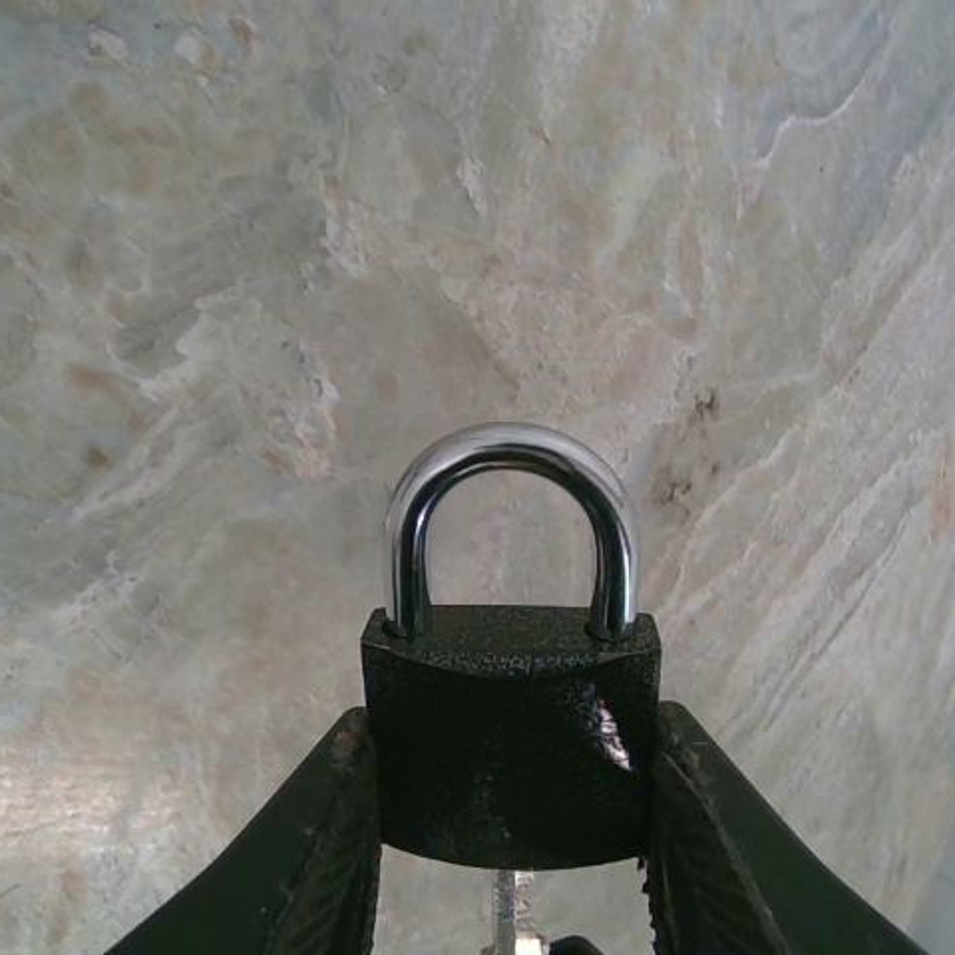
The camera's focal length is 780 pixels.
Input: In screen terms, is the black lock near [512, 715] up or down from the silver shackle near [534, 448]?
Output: down
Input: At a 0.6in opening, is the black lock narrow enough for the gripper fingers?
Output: nope
